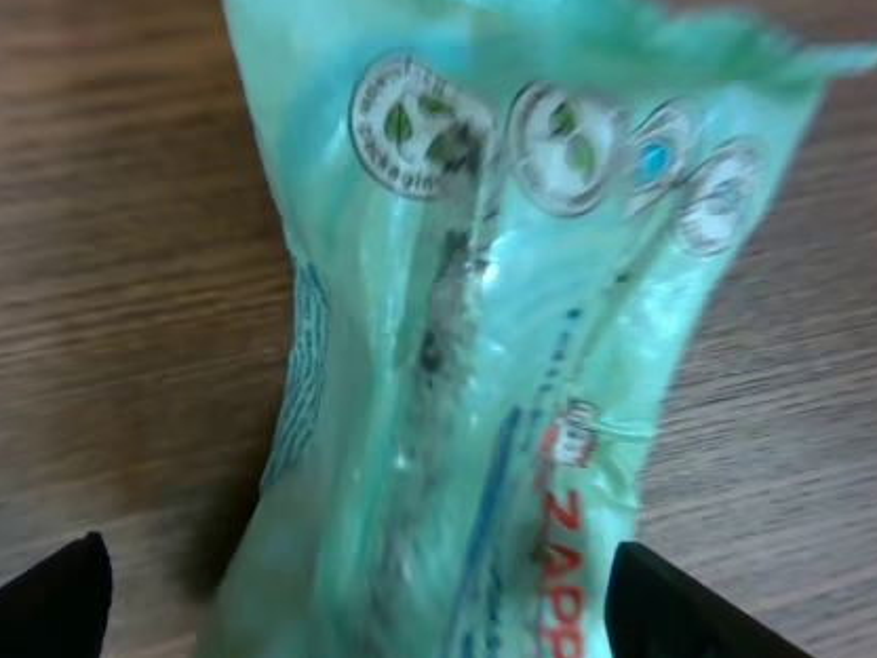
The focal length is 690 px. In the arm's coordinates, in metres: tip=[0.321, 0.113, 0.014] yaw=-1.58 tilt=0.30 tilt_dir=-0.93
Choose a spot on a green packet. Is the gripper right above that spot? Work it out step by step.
Green packet: pixel (530, 133)
Going straight down, the gripper lands at: (356, 573)
Gap right in the image ≈ 0.020 m
Gap up in the image ≈ 0.059 m
Image right, in the arm's axes = (cos(yaw), sin(yaw)) = (cos(-1.58), sin(-1.58)) = (-0.009, -1.000)
Image up, in the arm's axes = (-sin(yaw), cos(yaw)) = (1.000, -0.009)
Move = gap right * image right + gap up * image up = 0.020 * (-0.009, -1.000) + 0.059 * (1.000, -0.009) = (0.059, -0.021) m
Goal = tip + move = (0.321, 0.113) + (0.059, -0.021) = (0.380, 0.092) m
Distance to move = sqrt(0.059^2 + (-0.021)^2) = 0.063 m
Lined up (within 0.02 m)? 0.063 >= 0.02, so no
